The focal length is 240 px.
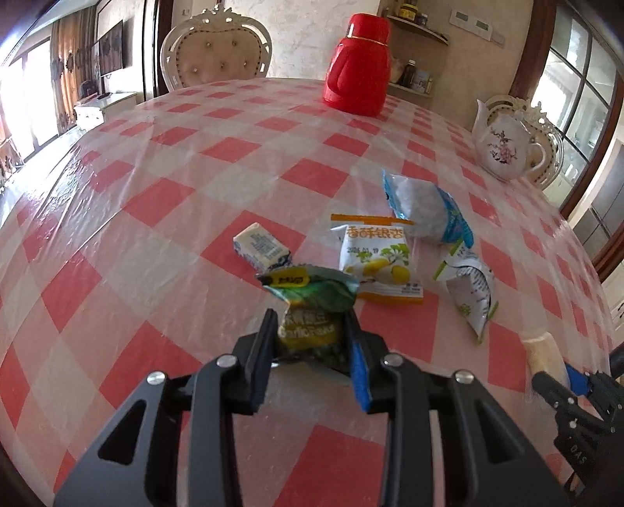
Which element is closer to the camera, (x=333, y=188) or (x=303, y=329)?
(x=303, y=329)

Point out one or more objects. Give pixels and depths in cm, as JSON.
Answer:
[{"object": "green pack", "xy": [312, 300], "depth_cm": 10.0}]

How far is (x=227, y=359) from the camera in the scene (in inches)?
2.86

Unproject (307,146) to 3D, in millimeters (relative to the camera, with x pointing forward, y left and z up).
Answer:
(280, 5, 139)

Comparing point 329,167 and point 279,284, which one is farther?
point 329,167

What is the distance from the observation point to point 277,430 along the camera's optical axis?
9.3cm

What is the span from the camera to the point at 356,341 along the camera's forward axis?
8.6 centimetres

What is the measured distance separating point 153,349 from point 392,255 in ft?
0.493

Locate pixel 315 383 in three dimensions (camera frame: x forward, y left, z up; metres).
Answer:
(0.112, -0.002, -0.066)

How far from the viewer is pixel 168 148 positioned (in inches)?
9.52

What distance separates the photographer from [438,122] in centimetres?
58.6

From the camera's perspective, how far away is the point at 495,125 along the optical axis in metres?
0.335

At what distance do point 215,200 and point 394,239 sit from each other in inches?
5.74

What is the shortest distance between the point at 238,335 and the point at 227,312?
0.049 feet

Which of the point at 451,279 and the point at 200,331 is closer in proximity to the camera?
the point at 200,331

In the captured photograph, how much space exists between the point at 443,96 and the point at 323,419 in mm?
1463

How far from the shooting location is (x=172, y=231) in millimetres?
159

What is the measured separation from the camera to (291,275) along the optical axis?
96mm
